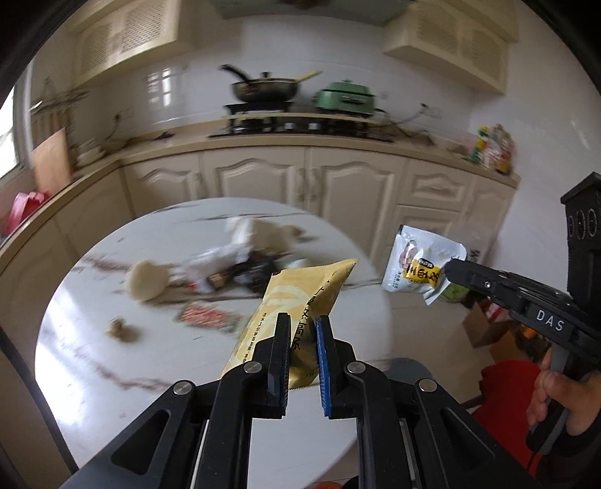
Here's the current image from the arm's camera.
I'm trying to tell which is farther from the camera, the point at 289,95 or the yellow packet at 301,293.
The point at 289,95

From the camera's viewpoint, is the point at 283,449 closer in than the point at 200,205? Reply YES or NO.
YES

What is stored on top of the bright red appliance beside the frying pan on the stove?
The appliance beside the frying pan is green rather than red, and nothing is plainly visible stored on top of it.

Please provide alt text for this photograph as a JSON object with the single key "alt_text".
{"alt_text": "Kitchen scene with a gripper in the foreground, a round marble-patterned table holding assorted items, and a second hand-held gripper at the right."}

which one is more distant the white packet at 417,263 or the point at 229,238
The point at 229,238

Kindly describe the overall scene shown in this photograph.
The photograph shows a kitchen with cream-coloured cabinets, a curved countertop and a pan resting on the stove. A round, pale table with marble-like veining stands in front, with several food items and plastic bags on it. Black gripper jaws hold a tan packet in the foreground, while a person's hand at the right operates another gripper holding a white packet.

